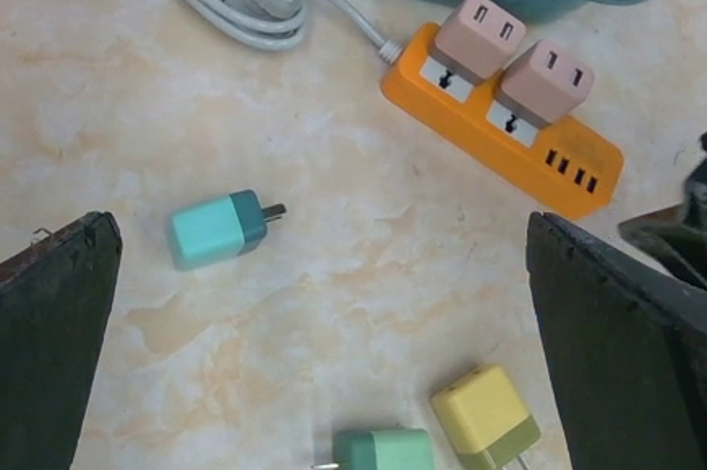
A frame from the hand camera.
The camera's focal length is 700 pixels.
What is the maximum extent of the plug at x=216, y=230 in centimeters? Roughly is fine. Say it as you would aloud.

Six centimetres.

In this image, is the plug at x=216, y=230 narrower than 7 centimetres? Return a boolean.

True

ok so the plug at x=216, y=230 and the orange plastic power strip, which one is further away from the camera in this shot

The orange plastic power strip.

